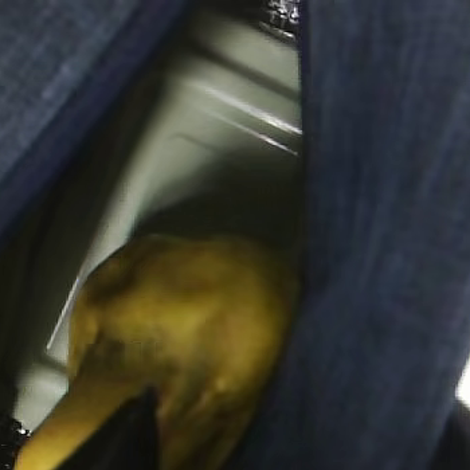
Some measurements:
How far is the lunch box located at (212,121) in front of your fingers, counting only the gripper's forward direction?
10.3 cm in the pointing direction.
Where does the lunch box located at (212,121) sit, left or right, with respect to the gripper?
From what I can see, left.
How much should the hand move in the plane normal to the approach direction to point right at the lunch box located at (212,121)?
The gripper should go 2.0 cm to the left and 4.0 cm up.
